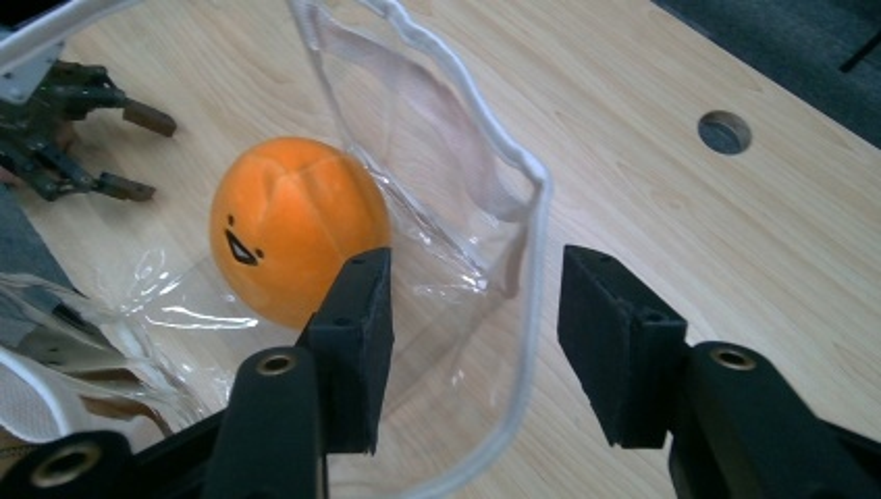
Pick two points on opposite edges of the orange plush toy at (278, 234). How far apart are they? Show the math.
Real size ≈ 10.8 cm
Endpoints: (228, 284), (355, 161)
Apparent size = √((355 − 228)² + (284 − 161)²) = 177 px
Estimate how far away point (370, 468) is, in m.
0.319
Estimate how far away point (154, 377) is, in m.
0.342
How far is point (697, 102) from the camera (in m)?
0.429
